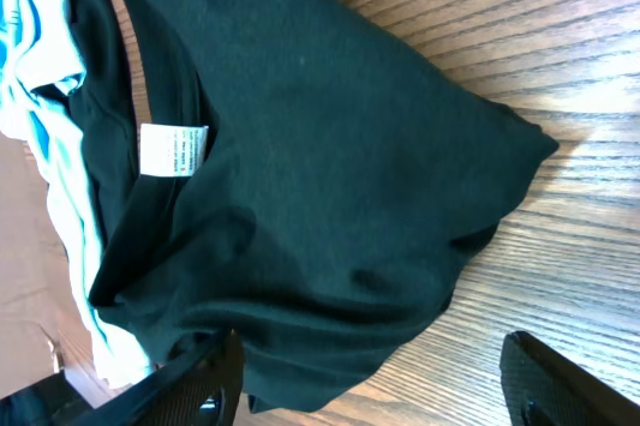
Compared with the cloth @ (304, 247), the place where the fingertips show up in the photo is lower.
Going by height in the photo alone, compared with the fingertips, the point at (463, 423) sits lower.
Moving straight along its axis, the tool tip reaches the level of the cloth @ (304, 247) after 2.3 in.
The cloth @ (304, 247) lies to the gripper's left.
